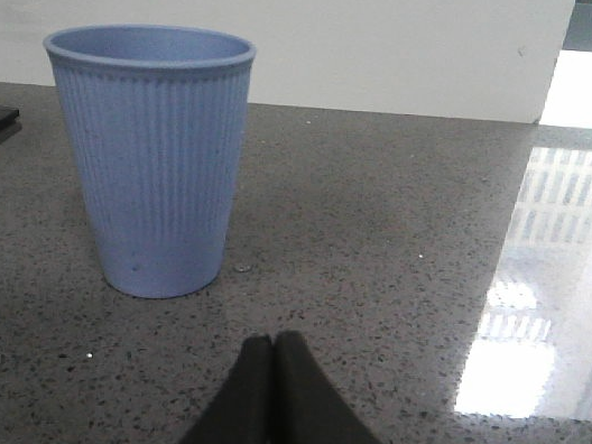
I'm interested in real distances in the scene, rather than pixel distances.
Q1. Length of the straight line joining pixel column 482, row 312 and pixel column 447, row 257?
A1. 4.9 cm

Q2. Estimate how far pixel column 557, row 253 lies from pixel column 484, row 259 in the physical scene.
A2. 4.7 cm

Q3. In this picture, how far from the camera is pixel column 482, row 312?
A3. 26.2 cm

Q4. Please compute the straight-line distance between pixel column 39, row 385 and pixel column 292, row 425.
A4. 15.5 cm

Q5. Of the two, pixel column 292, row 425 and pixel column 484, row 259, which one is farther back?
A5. pixel column 484, row 259

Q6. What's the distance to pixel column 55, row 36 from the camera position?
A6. 21.8 cm

